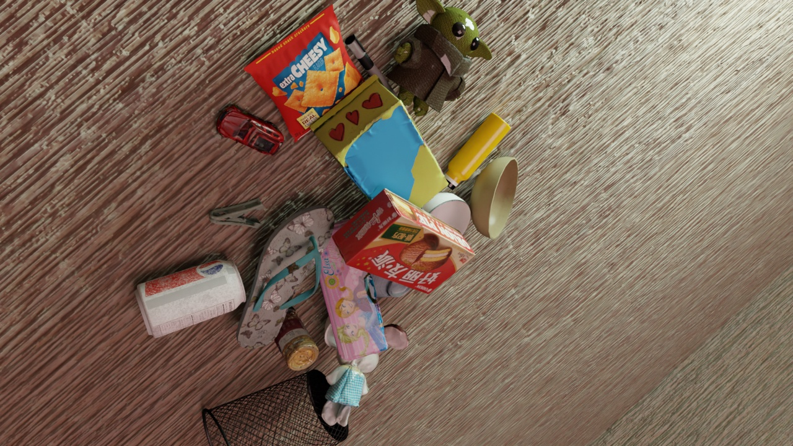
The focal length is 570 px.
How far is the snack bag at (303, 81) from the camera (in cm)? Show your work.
Edge pixels: (244, 70), (333, 6)
Real size ≈ 14.1 cm
Size in the image = √((333 − 244)² + (70 − 6)²) = 110 px
Depth = focal length × real size / size in the image = 570 × 14.1 / 110 = 73.1 cm
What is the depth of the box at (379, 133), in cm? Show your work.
Edge pixels: (343, 99), (427, 202)
Real size ≈ 19.6 cm
Size in the image = √((427 − 343)² + (202 − 99)²) = 133 px
Depth = focal length × real size / size in the image = 570 × 19.6 / 133 = 84.0 cm
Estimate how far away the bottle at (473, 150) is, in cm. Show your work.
Edge pixels: (504, 120), (449, 185)
Real size ≈ 14.6 cm
Size in the image = √((504 − 449)² + (185 − 120)²) = 85 px
Depth = focal length × real size / size in the image = 570 × 14.6 / 85 = 97.9 cm
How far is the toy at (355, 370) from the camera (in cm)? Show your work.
Edge pixels: (330, 324), (330, 426)
Real size ≈ 18.2 cm
Size in the image = 426 − 324 = 102 px
Depth = focal length × real size / size in the image = 570 × 18.2 / 102 = 101.7 cm
